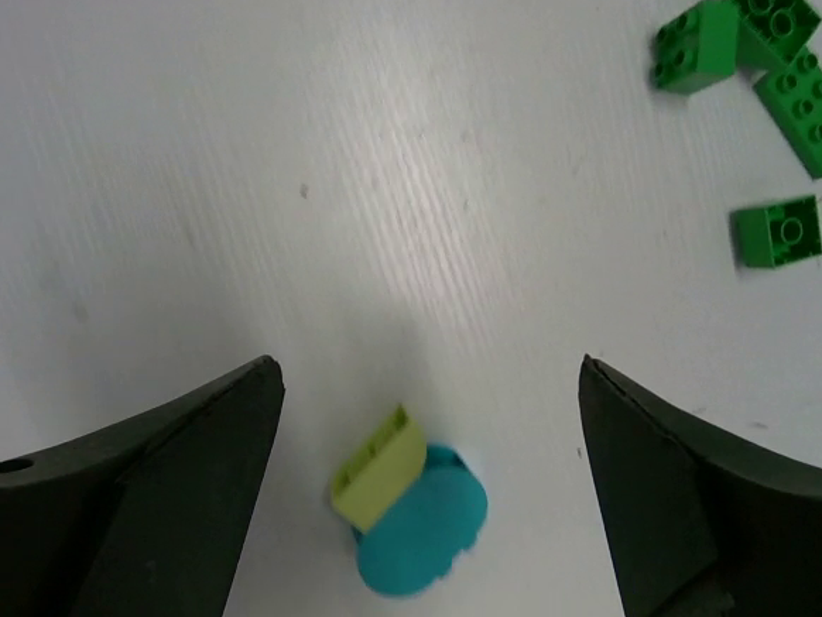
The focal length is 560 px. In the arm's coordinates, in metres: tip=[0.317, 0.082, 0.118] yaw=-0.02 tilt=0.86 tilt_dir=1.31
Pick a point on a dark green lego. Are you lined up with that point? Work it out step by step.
Dark green lego: pixel (777, 233)
Spot straight below the gripper: (377, 331)
Error right in the picture ≈ 0.197 m
Error up in the picture ≈ 0.048 m
Picture right, in the arm's axes = (cos(yaw), sin(yaw)) = (cos(-0.02), sin(-0.02)) = (1.000, -0.020)
Picture up, in the arm's axes = (-sin(yaw), cos(yaw)) = (0.020, 1.000)
Move = error right × picture right + error up × picture up = 0.197 × (1.000, -0.020) + 0.048 × (0.020, 1.000) = (0.198, 0.044) m
Target = tip + move = (0.317, 0.082) + (0.198, 0.044) = (0.515, 0.126) m
Length of the move = √(0.198² + 0.044²) = 0.203 m
Lined up (within 0.02 m)? 0.203 ≥ 0.02, so no
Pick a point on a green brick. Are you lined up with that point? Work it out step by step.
Green brick: pixel (801, 99)
Spot straight below the gripper: (377, 331)
Error right in the picture ≈ 0.214 m
Error up in the picture ≈ 0.117 m
Picture right, in the arm's axes = (cos(yaw), sin(yaw)) = (cos(-0.02), sin(-0.02)) = (1.000, -0.020)
Picture up, in the arm's axes = (-sin(yaw), cos(yaw)) = (0.020, 1.000)
Move = error right × picture right + error up × picture up = 0.214 × (1.000, -0.020) + 0.117 × (0.020, 1.000) = (0.216, 0.113) m
Target = tip + move = (0.317, 0.082) + (0.216, 0.113) = (0.533, 0.195) m
Length of the move = √(0.216² + 0.113²) = 0.244 m
Lined up (within 0.02 m)? 0.244 ≥ 0.02, so no
